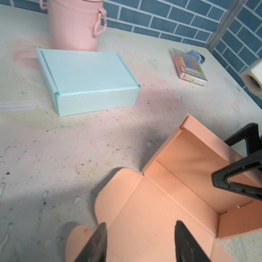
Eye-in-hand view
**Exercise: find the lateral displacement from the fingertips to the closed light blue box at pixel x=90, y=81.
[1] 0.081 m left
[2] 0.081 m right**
[1]

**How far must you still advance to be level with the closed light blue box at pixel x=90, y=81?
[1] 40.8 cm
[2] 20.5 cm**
[2]

